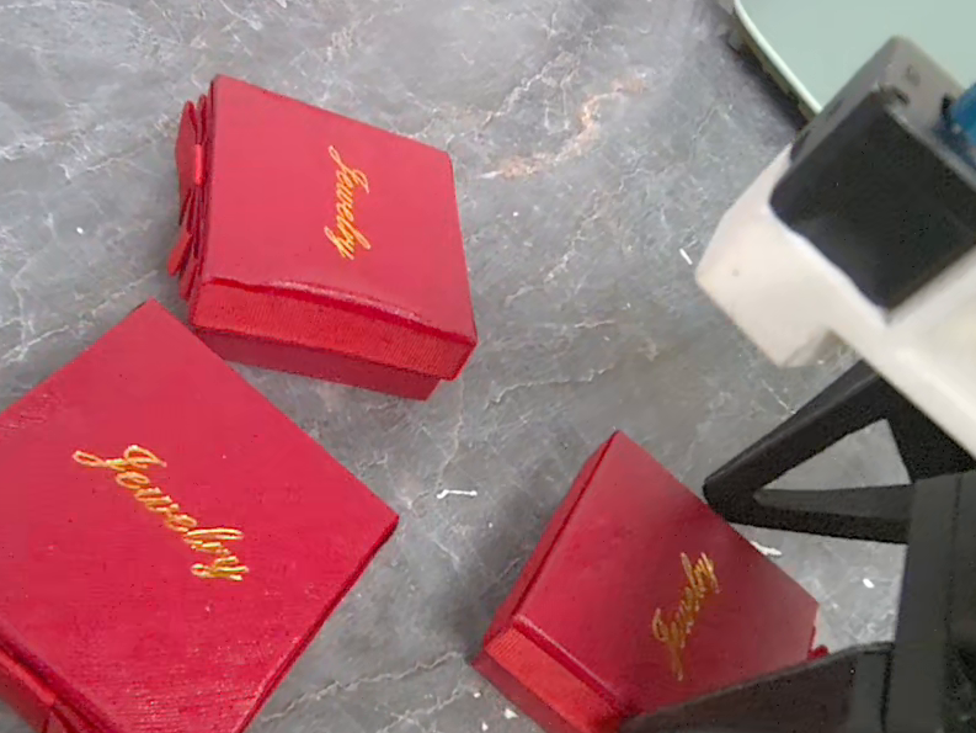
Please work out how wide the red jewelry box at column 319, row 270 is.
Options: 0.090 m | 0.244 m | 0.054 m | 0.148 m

0.090 m

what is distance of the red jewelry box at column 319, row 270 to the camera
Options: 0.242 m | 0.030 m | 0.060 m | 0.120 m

0.242 m

